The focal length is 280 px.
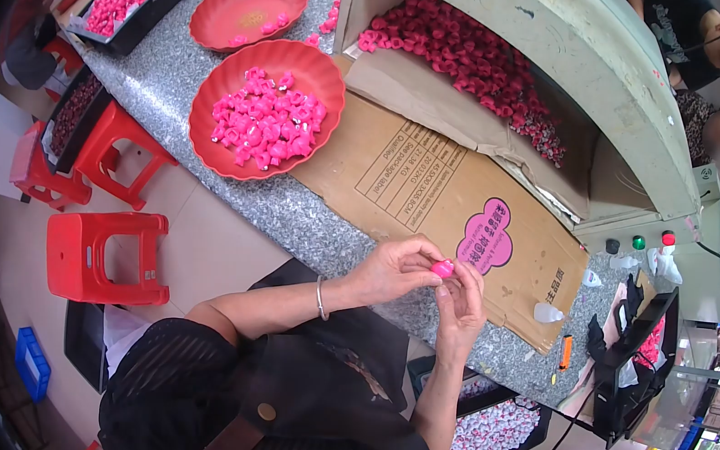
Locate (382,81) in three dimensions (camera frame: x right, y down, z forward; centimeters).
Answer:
(3.5, -24.1, 42.6)

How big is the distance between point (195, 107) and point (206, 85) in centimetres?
4.2

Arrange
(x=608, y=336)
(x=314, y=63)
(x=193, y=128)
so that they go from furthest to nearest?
(x=608, y=336)
(x=314, y=63)
(x=193, y=128)

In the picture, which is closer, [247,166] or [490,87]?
[247,166]

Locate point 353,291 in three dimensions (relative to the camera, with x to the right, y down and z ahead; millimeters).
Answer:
(-8, 80, 331)

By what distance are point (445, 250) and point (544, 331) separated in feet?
0.877

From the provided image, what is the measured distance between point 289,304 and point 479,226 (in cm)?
31.6

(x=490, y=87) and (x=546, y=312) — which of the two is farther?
(x=490, y=87)

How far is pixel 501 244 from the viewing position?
0.430 meters

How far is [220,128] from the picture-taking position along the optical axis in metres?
0.388

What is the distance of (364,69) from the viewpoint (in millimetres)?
425

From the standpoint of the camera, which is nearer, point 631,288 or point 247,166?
point 247,166

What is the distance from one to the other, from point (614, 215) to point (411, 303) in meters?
0.390

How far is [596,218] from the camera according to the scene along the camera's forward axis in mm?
377

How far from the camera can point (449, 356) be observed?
0.306m

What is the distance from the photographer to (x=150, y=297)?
3.015 ft

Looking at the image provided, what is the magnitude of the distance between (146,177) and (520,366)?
148.6cm

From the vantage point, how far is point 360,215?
1.351 feet

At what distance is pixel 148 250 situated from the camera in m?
0.901

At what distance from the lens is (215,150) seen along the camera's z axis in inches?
15.12

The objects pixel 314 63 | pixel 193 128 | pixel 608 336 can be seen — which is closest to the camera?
pixel 193 128

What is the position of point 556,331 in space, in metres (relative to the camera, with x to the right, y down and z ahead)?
(0.386, 0.213, 0.424)

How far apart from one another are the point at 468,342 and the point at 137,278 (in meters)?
1.170
